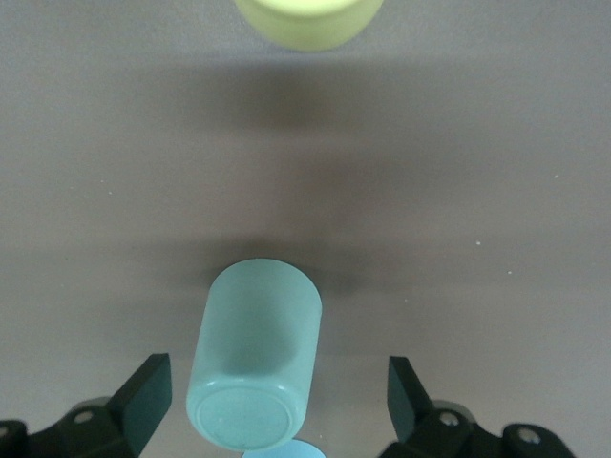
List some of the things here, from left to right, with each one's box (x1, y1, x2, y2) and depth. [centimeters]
- light blue plastic cup: [186, 259, 322, 451], 16.3 cm
- yellow green cup: [235, 0, 383, 52], 11.8 cm

